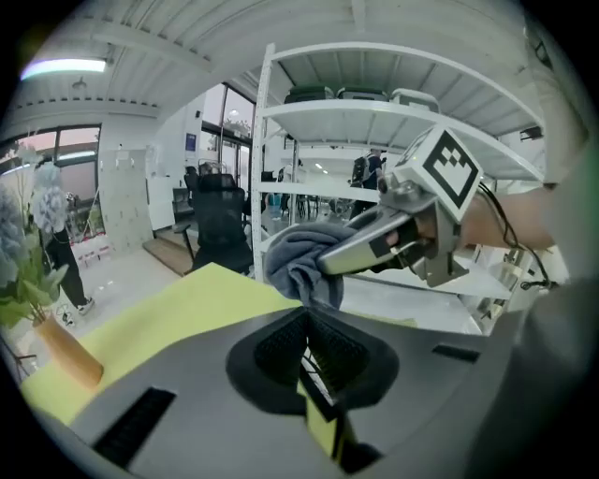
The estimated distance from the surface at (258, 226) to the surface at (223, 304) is 60.7 centimetres.
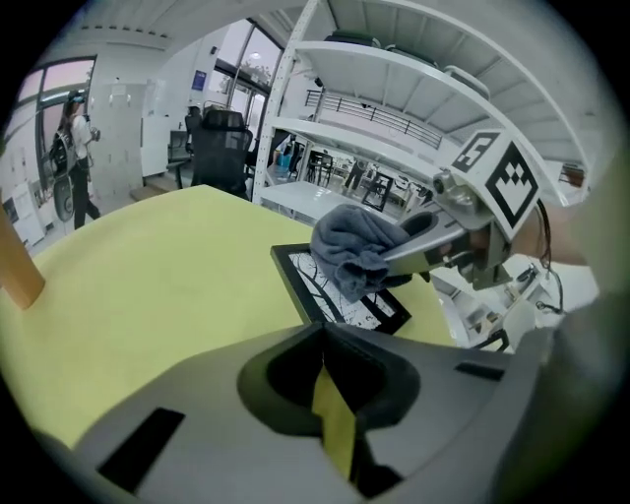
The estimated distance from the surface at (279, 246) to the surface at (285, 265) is 3.3 centimetres.
